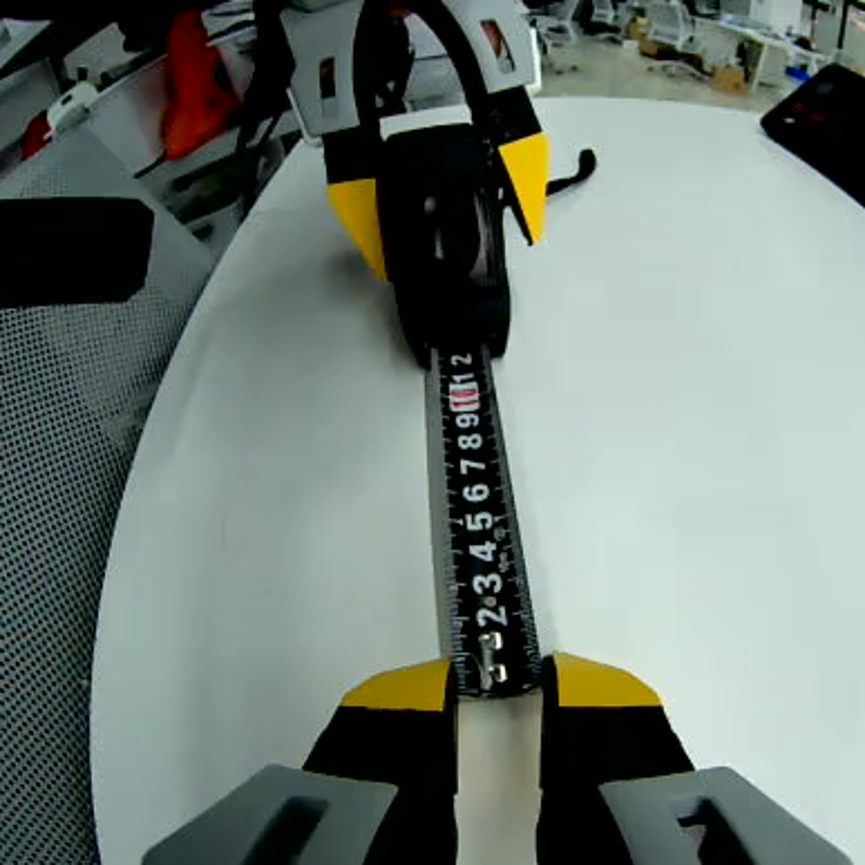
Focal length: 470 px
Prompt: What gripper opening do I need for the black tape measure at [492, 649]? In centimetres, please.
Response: 2.4cm

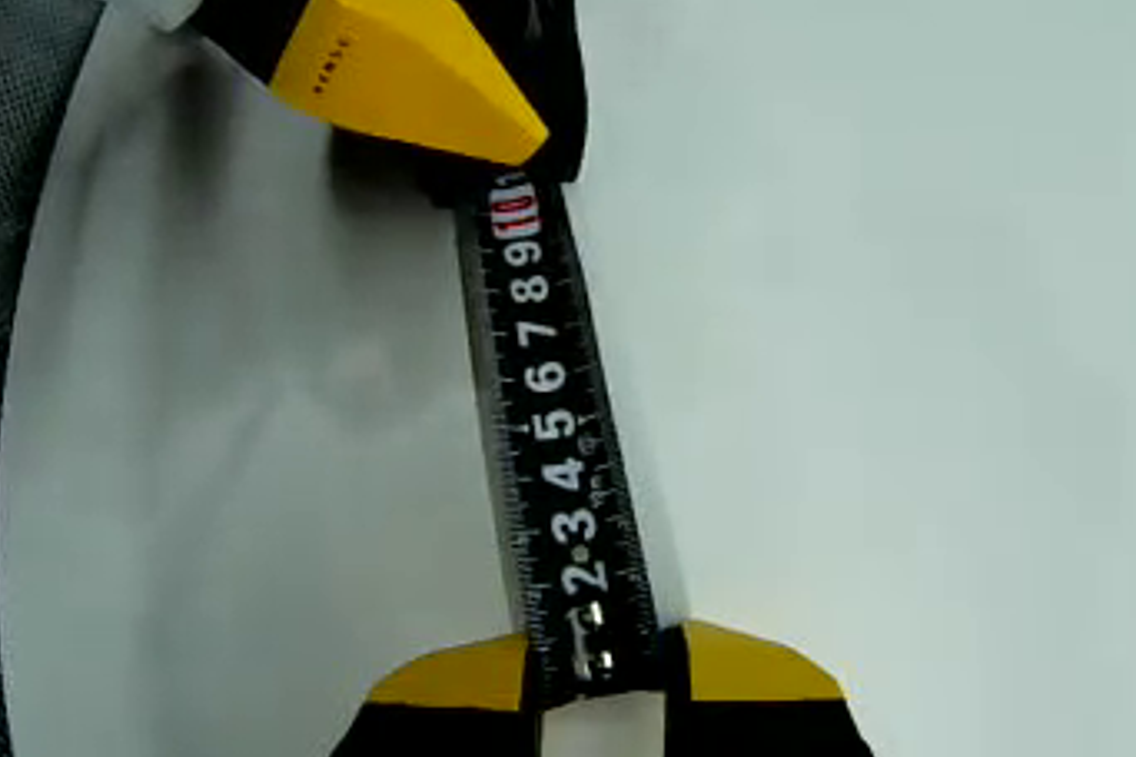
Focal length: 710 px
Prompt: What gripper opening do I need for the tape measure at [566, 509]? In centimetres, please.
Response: 2.3cm

